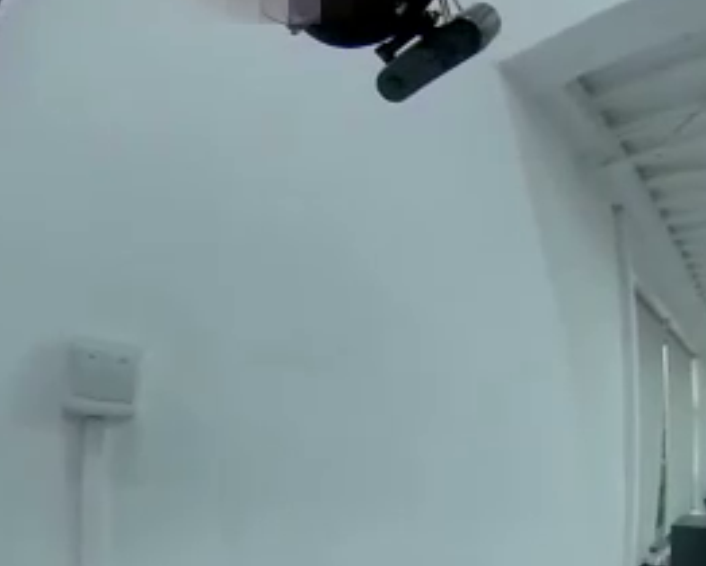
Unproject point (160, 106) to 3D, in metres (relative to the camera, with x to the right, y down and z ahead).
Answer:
(-0.280, -0.259, 0.586)

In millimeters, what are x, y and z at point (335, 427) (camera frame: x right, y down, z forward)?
(-33, 226, 624)

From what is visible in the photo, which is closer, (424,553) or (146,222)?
(146,222)

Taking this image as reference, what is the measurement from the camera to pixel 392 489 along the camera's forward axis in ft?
2.15

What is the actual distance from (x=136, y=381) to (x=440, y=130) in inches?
33.09

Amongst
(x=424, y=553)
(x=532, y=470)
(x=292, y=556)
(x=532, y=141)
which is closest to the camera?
(x=292, y=556)

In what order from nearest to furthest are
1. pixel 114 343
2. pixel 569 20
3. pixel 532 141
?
1. pixel 114 343
2. pixel 569 20
3. pixel 532 141

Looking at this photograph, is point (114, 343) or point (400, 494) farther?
point (400, 494)

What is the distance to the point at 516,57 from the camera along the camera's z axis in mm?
1206

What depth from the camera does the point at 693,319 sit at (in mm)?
3176

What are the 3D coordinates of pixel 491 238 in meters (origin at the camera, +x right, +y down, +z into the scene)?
(0.349, -0.123, 1.016)

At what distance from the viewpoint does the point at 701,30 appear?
3.536 feet

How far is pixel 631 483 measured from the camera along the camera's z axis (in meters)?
1.41

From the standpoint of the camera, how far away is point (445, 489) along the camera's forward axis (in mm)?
731

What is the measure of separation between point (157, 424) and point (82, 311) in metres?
0.16

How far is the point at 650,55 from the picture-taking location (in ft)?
4.15

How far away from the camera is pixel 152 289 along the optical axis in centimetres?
52.3

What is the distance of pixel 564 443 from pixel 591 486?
31.0cm

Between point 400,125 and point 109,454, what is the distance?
0.80m

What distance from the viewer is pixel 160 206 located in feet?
1.82

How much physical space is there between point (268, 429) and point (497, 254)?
0.73m

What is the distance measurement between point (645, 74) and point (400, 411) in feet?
5.42

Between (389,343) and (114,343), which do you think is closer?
(114,343)
